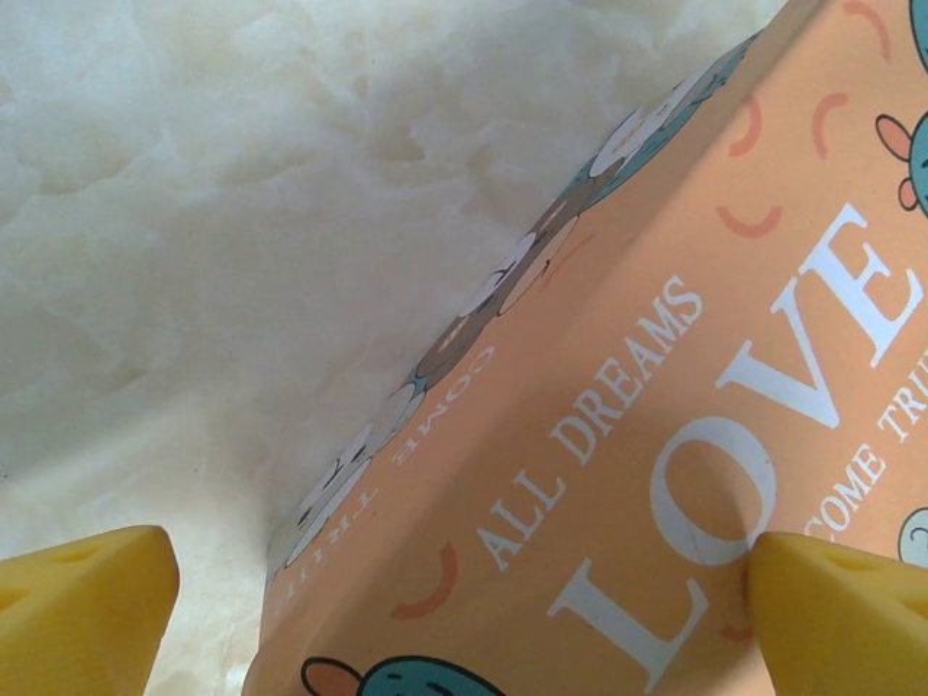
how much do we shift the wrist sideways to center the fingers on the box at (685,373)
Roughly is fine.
Around 3 centimeters to the right.
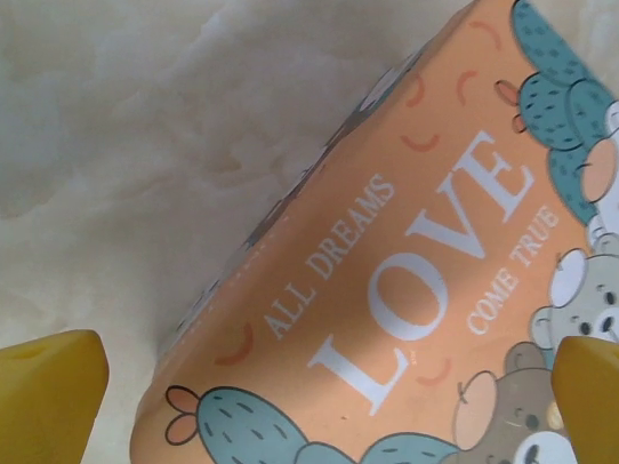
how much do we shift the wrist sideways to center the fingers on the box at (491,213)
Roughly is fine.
Around 5 centimeters to the right.
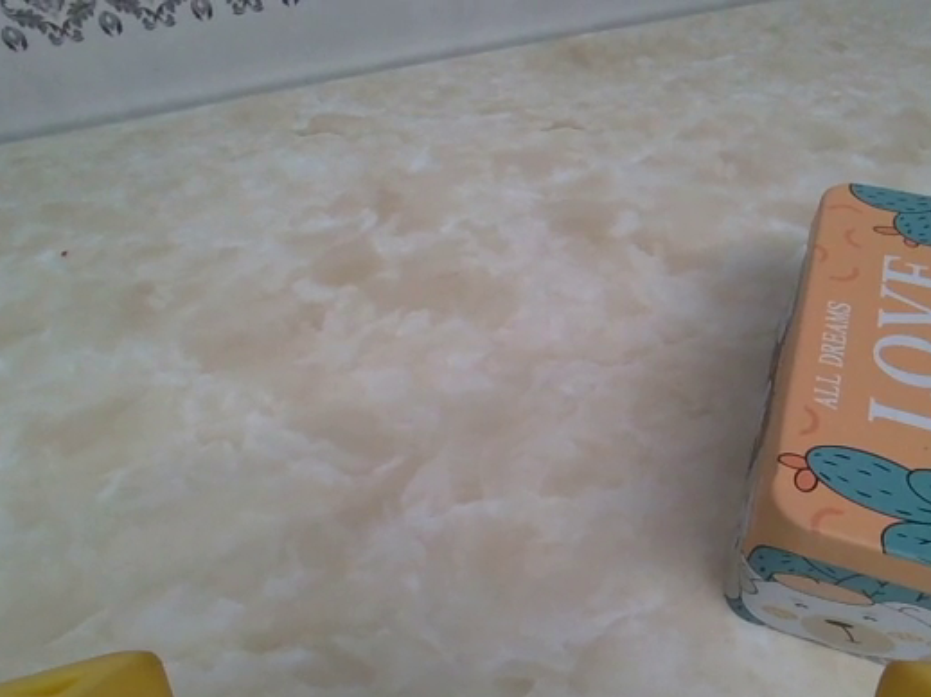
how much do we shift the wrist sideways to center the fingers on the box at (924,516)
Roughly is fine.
Around 11 centimeters to the right.
